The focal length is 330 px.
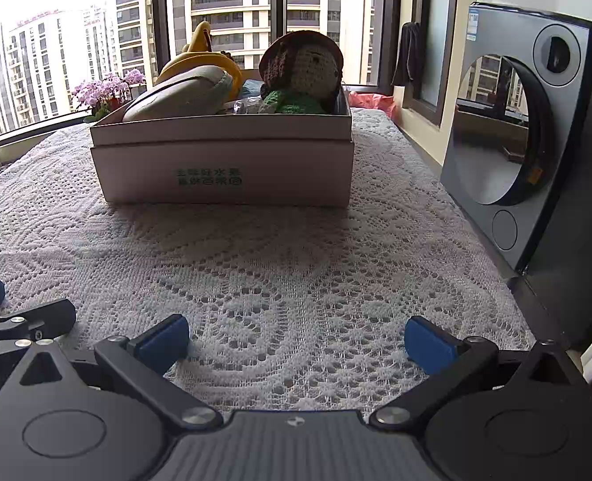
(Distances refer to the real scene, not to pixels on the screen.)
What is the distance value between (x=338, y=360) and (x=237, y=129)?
15.0 cm

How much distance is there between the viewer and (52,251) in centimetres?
19.2

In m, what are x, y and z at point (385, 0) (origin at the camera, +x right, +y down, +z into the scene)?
(0.525, -1.408, 1.506)

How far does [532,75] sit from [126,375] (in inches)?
41.57

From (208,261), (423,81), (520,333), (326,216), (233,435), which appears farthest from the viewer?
(423,81)

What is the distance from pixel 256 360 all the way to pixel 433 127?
5.182ft

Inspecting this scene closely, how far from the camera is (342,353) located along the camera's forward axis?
14.1 centimetres

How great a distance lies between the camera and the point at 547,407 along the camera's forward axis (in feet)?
0.15

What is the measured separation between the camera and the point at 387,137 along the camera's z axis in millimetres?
348

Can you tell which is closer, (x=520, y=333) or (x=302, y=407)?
(x=302, y=407)

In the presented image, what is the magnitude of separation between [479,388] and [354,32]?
2.08 meters

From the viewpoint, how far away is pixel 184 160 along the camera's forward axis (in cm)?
21.4

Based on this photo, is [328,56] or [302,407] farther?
[328,56]

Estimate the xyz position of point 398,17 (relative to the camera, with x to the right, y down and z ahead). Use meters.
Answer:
(0.595, -1.300, 1.532)

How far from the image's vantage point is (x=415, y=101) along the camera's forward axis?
1569 millimetres

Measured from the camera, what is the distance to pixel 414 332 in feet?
0.41

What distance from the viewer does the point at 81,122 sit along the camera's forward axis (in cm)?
168.0

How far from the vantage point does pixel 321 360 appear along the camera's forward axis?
13.9 centimetres

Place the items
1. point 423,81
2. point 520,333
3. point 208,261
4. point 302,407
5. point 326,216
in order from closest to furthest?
point 302,407 < point 520,333 < point 208,261 < point 326,216 < point 423,81

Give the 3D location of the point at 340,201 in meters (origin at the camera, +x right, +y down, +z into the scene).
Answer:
(0.031, -0.027, 0.230)

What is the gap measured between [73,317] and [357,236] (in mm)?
170

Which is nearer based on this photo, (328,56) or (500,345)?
(500,345)

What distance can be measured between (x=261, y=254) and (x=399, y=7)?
1.98 metres
